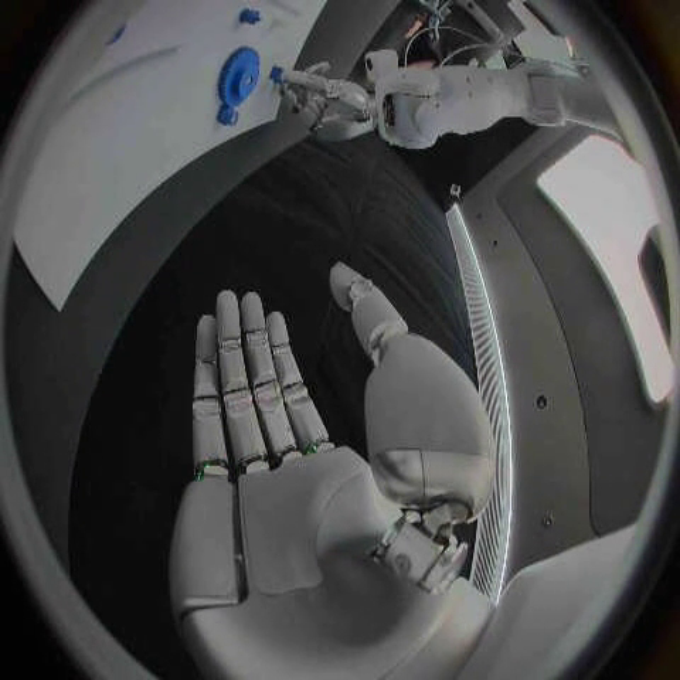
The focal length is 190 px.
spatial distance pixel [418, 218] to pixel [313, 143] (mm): 1130
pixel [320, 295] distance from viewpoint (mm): 689
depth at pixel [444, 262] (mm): 1632
